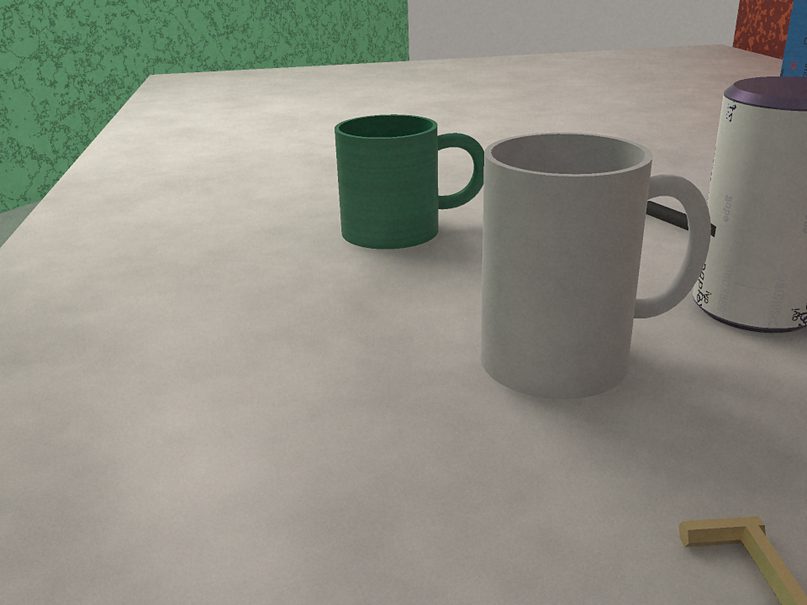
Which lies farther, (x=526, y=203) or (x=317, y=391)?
(x=317, y=391)

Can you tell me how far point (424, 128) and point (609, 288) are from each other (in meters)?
0.250

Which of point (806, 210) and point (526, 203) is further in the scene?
point (806, 210)

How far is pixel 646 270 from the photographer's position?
18.96 inches

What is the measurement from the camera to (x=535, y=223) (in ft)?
1.053

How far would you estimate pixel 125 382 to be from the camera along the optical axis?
1.241 ft

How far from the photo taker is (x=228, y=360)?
0.395m

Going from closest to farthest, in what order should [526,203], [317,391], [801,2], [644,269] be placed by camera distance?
[526,203] < [317,391] < [644,269] < [801,2]

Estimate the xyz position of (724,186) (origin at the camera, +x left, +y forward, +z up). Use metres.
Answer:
(-0.163, 0.389, 0.059)

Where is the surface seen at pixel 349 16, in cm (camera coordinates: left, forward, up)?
(34.1, 481.5, 180.0)

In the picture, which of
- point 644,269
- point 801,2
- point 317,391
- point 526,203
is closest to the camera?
point 526,203

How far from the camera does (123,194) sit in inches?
25.72

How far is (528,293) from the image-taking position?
13.24 inches

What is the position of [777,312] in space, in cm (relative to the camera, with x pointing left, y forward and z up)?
(-19.3, 39.4, -0.5)

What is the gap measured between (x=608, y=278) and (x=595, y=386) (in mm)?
54

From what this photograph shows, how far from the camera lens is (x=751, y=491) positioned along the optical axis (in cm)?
29.3

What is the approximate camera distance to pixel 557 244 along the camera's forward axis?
32.1cm

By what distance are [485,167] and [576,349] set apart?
0.091 m

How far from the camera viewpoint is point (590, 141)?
367 mm

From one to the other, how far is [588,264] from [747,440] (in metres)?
0.100

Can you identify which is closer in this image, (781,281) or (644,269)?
(781,281)

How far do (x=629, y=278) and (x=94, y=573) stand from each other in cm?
24.3

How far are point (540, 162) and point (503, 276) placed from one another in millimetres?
69
